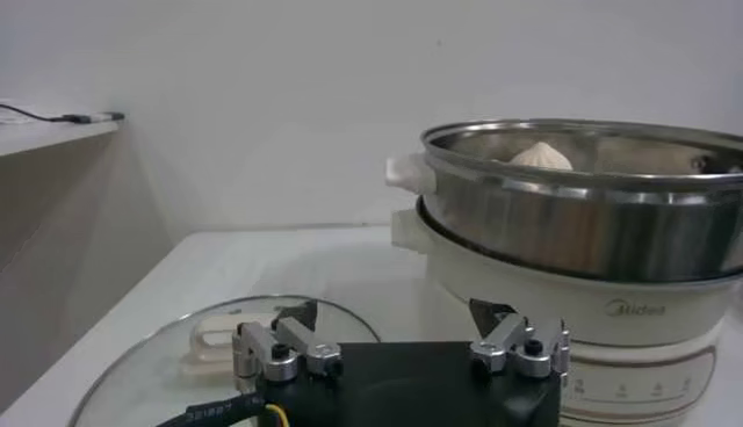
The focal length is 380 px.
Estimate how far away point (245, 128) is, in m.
0.661
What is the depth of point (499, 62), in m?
0.640
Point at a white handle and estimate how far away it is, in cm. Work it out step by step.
Pixel: (409, 174)
Edge pixels: (386, 174), (434, 174)
Size in pixels = 434 - 386 = 48 px
Physical size ≈ 4.4 cm
Depth = focal length * physical size / size in pixels = 380 * 4.4 / 48 = 34.8 cm
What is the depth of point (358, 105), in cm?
65.6
